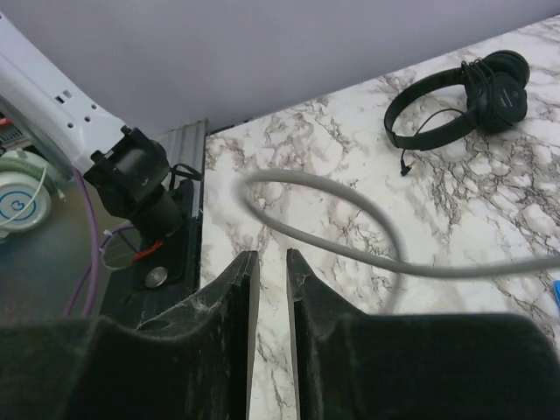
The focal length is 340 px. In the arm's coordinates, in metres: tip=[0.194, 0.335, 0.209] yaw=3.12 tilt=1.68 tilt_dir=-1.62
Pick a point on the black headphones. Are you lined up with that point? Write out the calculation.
Black headphones: at (494, 80)
Spot straight below the gripper: (338, 402)
Gap right in the image ≈ 0.237 m
Gap up in the image ≈ 0.307 m
Image right, in the arm's axes = (cos(yaw), sin(yaw)) = (cos(3.12), sin(3.12)) = (-1.000, 0.022)
Image up, in the arm's axes = (-sin(yaw), cos(yaw)) = (-0.022, -1.000)
Move = gap right × image right + gap up × image up = 0.237 × (-1.000, 0.022) + 0.307 × (-0.022, -1.000) = (-0.244, -0.302) m
Goal = tip + move = (0.194, 0.335) + (-0.244, -0.302) = (-0.050, 0.033) m
Length of the move = √((-0.244)² + (-0.302)²) = 0.388 m
Lined up (within 0.02 m)? 0.388 ≥ 0.02, so no
